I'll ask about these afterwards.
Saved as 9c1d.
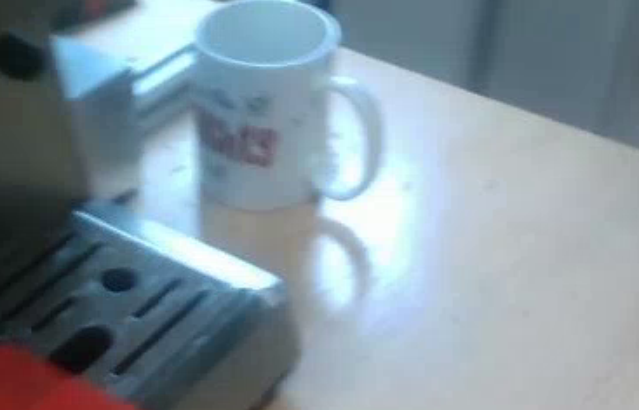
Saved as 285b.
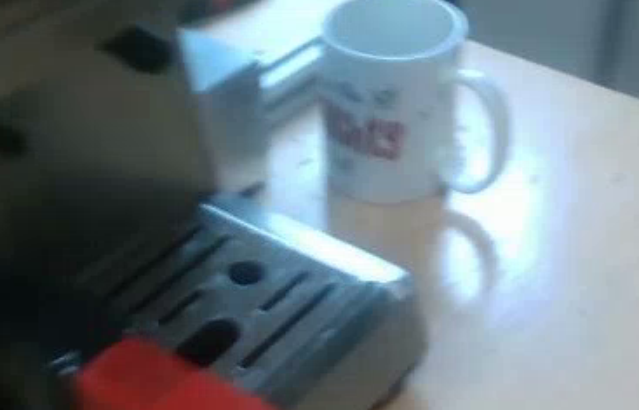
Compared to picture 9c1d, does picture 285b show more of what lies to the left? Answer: Yes.
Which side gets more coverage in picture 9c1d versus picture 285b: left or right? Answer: Right.
